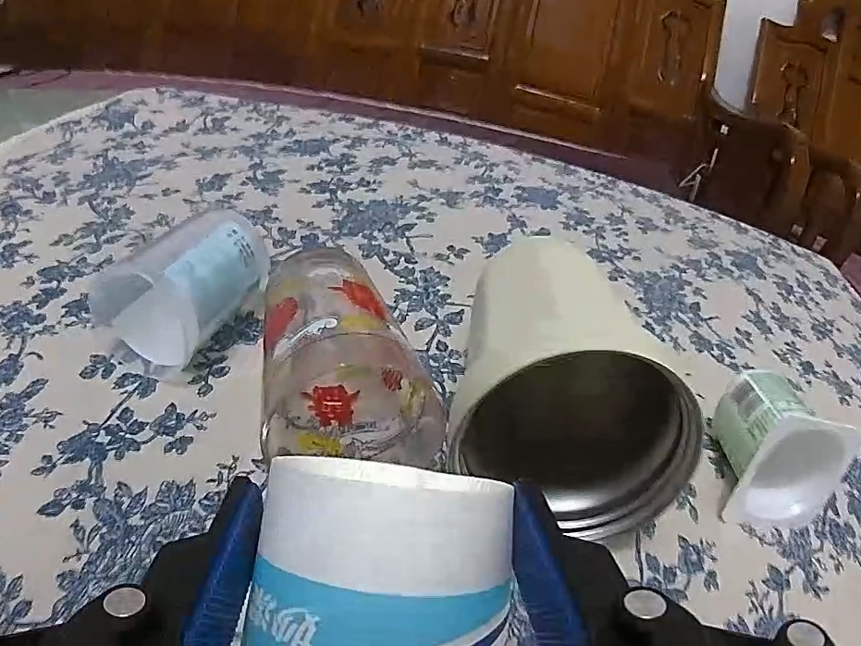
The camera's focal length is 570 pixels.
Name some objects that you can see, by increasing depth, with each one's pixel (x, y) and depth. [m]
- cream metal cup: [562, 390], 0.210 m
- clear plastic cup: [155, 306], 0.262 m

